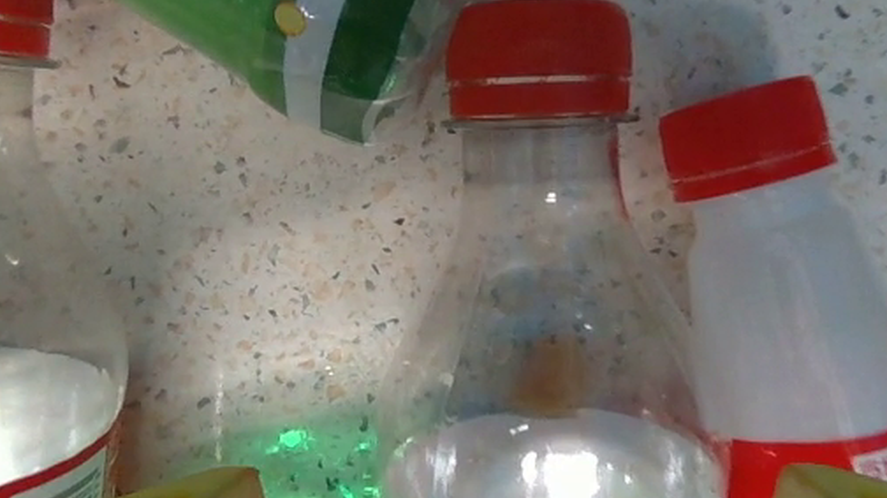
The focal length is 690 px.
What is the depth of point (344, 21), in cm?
9.3
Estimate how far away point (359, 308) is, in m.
0.151
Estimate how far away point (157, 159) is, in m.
0.143
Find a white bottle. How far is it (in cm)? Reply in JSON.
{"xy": [808, 366], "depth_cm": 11.8}
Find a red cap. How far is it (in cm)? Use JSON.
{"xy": [754, 138], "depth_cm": 11.8}
